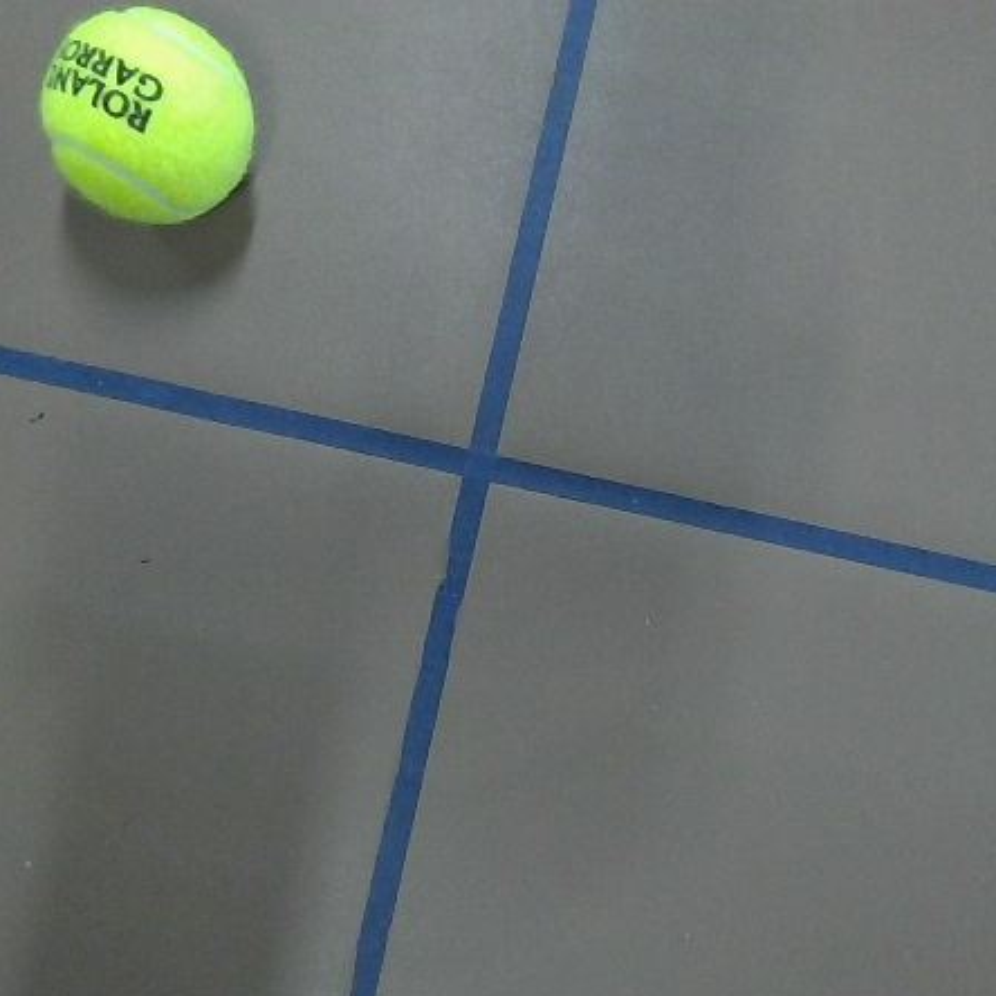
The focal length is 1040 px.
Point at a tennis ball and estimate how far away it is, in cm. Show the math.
Pixel: (149, 122)
Edges: (41, 115), (252, 115)
Size in pixels = 252 - 41 = 211 px
True size ≈ 6.6 cm
Distance from the camera = focal length * true size / size in pixels = 1040 * 6.6 / 211 = 32.5 cm
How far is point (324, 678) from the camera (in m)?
0.372
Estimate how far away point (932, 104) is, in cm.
40.1
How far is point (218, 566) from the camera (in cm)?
37.3
